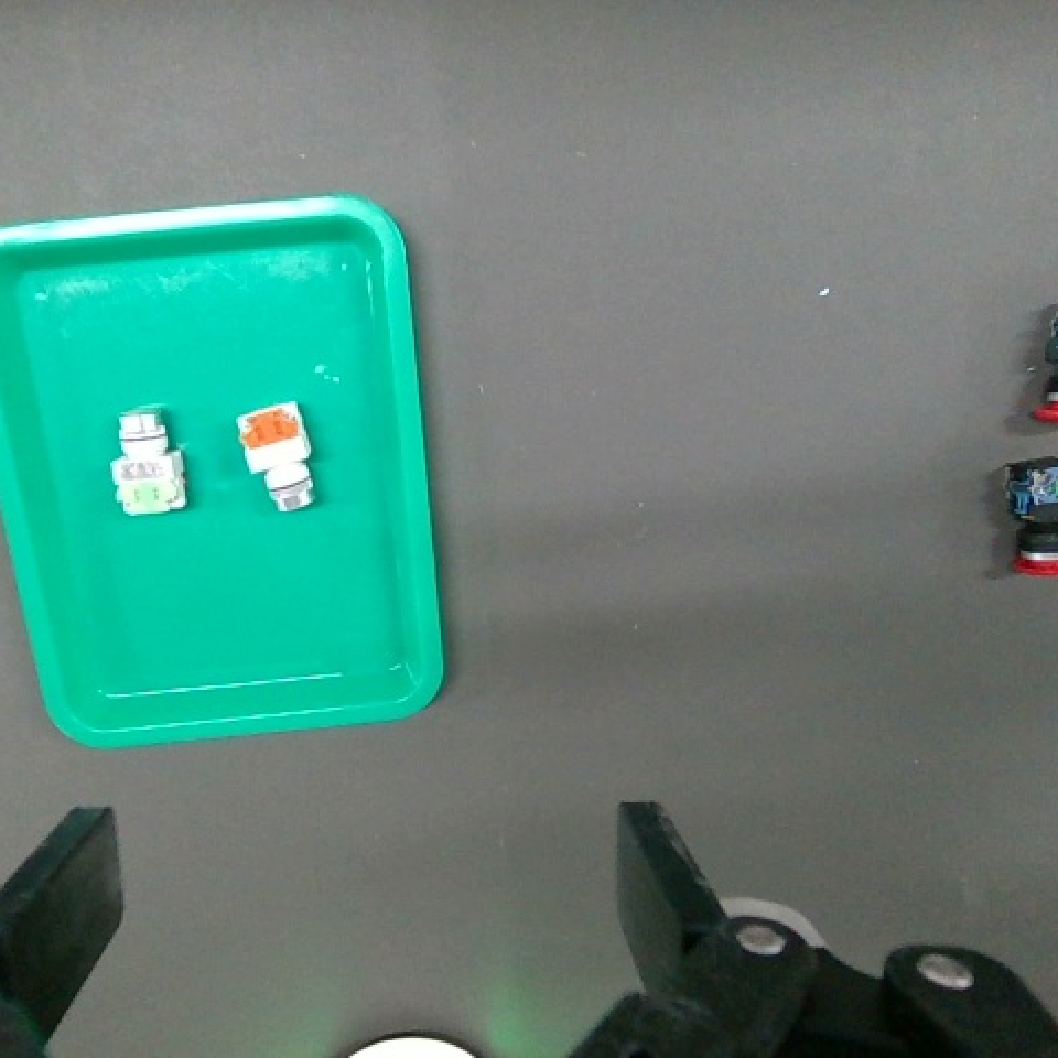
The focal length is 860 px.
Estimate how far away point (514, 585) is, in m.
0.581
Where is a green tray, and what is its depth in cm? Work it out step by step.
Pixel: (230, 616)
Edge pixels: (174, 212), (226, 734)
Apparent size = sqrt((226 - 174)^2 + (734 - 212)^2) = 525 px
Real size ≈ 32.9 cm
Distance from the camera = focal length * real size / apparent size = 860 * 32.9 / 525 = 53.9 cm
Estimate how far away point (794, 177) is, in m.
0.522
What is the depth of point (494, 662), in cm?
59.5
